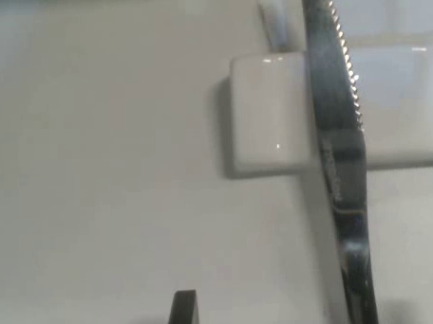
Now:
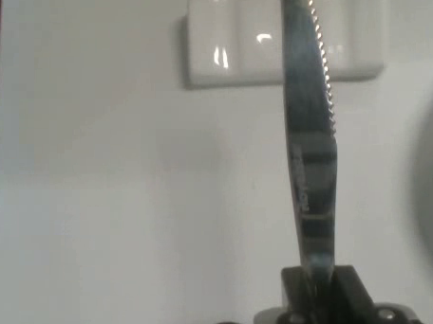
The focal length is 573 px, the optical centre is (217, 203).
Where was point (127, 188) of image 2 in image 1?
[155, 309]
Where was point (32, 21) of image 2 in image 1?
[26, 90]
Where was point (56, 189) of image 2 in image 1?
[61, 312]
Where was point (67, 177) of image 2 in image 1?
[76, 296]
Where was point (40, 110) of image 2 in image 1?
[38, 207]
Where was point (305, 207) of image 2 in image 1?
moved
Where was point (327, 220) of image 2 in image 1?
moved
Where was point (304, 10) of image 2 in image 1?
moved
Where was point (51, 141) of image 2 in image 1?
[54, 248]
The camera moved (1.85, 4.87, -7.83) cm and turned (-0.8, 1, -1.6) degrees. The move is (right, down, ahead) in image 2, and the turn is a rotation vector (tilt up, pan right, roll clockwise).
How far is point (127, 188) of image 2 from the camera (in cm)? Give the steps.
Match in image 1: (155, 309)
Lens distortion: small
Corrected for the turn = (155, 309) rotated by (0.8, -1, 1.6) degrees = (142, 299)
Disparity in y = 299 − 188 = 111 px
Pixels from centre = 299 − 203 = 96 px
Depth = (focal length × move down − pixels from centre × move ahead) / disparity = (573 × 4.87 − 96 × (-7.83)) / 111 = (2790.51 − (-751.68)) / 111 = 3542.19 / 111 = 31.9 cm
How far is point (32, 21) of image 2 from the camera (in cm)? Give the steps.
Match in image 1: (26, 90)
Lens distortion: small
Corrected for the turn = (26, 90) rotated by (0.8, -1, 1.6) degrees = (18, 75)
Disparity in y = 75 − 21 = 54 px
Pixels from centre = 75 − 203 = -128 px
Depth = (focal length × move down − pixels from centre × move ahead) / disparity = (573 × 4.87 − (-128) × (-7.83)) / 54 = (2790.51 − 1002.24) / 54 = 1788.27 / 54 = 33.1 cm
